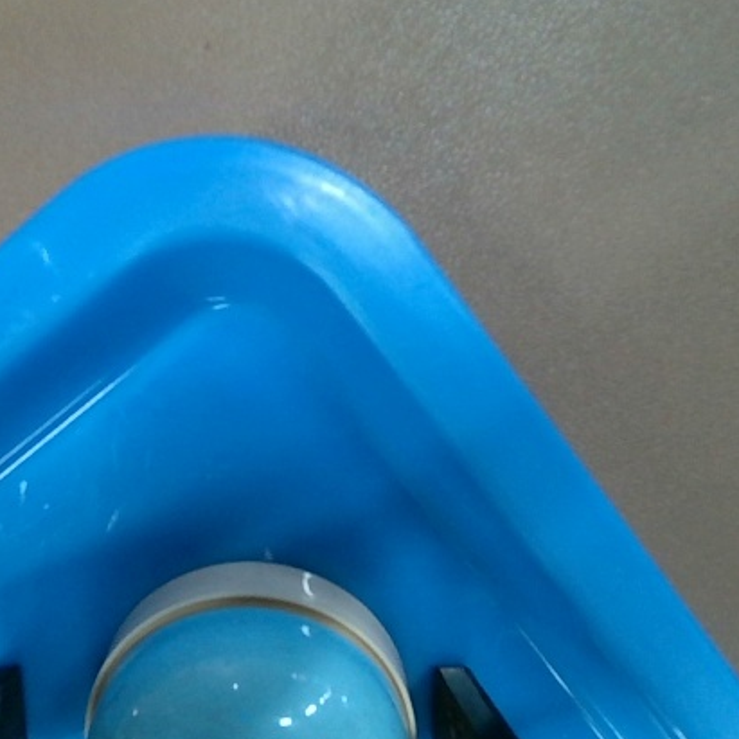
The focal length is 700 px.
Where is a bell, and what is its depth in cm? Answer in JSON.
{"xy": [252, 709], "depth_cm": 11.0}
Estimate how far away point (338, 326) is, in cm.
10.9
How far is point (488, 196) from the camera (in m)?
0.127
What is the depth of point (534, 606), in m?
0.125
